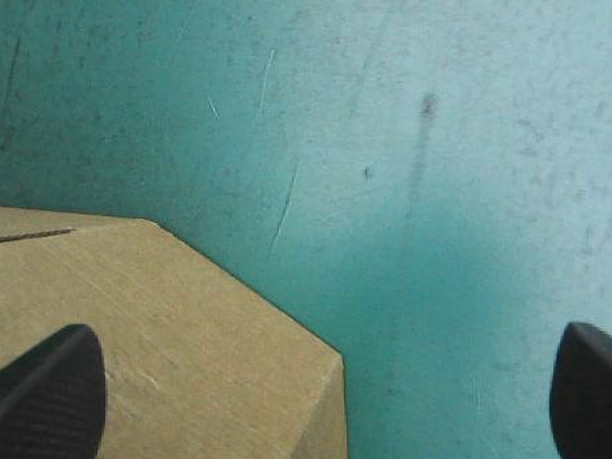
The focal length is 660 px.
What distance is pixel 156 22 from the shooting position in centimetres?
29.6

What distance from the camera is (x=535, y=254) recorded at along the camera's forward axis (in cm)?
26.7

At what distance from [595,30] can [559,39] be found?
14 mm

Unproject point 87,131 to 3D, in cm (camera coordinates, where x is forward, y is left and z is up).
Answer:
(30.4, 10.0, 4.5)

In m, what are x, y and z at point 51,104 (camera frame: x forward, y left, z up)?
(0.307, 0.118, 0.058)

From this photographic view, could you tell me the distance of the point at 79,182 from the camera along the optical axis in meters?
0.305

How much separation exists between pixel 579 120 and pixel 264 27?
138 millimetres

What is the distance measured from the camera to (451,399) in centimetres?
27.5

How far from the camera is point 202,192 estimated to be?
294mm

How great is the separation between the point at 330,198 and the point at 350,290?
40 mm

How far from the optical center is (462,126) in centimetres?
27.1

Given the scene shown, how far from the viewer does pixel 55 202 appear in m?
0.307

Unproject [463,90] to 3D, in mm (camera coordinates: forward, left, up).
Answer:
(270, -65, 58)

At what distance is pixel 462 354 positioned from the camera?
0.274 metres

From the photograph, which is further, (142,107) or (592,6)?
(142,107)

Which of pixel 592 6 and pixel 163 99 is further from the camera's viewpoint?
pixel 163 99

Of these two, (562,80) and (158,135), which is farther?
(158,135)

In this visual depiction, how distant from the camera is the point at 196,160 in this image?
0.965 ft

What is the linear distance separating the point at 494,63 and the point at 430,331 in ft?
0.374

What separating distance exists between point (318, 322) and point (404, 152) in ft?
0.267

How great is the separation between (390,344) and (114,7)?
0.640ft
